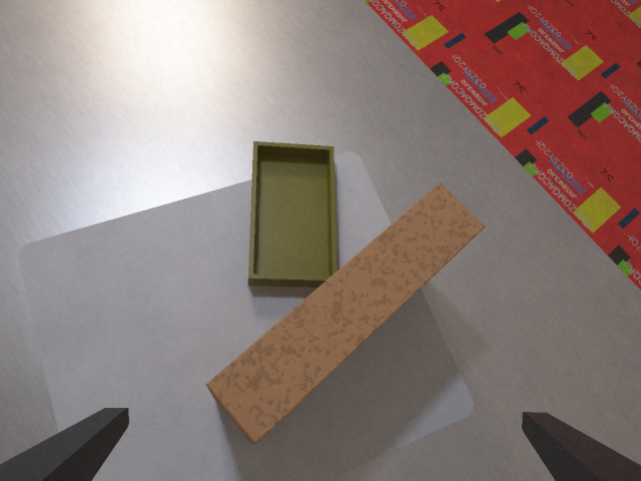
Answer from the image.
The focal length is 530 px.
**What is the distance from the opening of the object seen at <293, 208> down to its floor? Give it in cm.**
about 2 cm

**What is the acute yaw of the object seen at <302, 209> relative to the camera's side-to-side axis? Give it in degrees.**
about 89°

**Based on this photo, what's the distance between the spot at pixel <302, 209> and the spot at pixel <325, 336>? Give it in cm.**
about 18 cm

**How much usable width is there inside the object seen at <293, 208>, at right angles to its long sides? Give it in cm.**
about 6 cm

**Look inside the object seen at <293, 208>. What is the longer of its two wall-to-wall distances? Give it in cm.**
about 12 cm

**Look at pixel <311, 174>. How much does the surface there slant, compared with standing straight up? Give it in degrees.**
about 90°

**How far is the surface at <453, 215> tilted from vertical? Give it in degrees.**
about 90°

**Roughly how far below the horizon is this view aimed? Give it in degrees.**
about 68°

